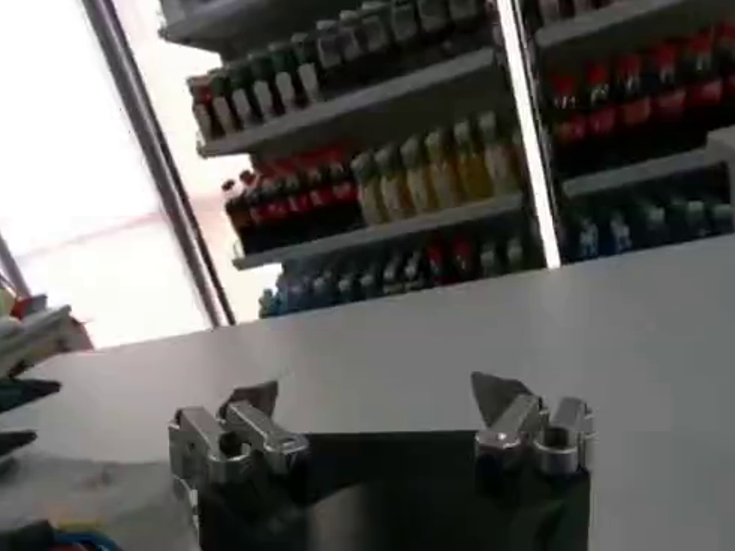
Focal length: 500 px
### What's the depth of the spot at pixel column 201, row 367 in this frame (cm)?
61.0 cm

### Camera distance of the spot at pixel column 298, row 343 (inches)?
23.2 in

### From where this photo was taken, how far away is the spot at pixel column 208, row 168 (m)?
2.245 m

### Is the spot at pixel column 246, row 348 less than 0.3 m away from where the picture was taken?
no

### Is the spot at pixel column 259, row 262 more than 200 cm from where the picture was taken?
no

